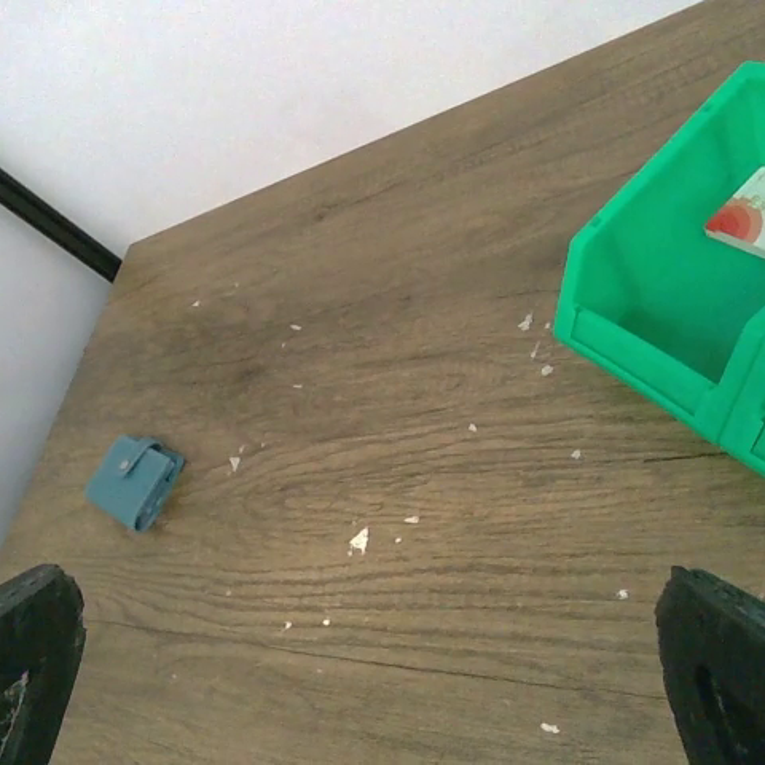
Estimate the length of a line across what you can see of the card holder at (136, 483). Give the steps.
Physical size ≈ 8.0 cm
Opposite edges: (113, 516), (156, 440)
Size in pixels = √((156 − 113)² + (516 − 440)²) = 87 px
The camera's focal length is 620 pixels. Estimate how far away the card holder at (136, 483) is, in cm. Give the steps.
Depth = focal length × physical size / size in pixels = 620 × 8.0 / 87 = 57.0 cm
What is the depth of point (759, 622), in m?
0.074
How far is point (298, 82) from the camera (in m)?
0.636
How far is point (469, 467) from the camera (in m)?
0.416
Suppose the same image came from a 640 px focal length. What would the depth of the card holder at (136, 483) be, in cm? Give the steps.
Depth = focal length × physical size / size in pixels = 640 × 8.0 / 87 = 58.9 cm
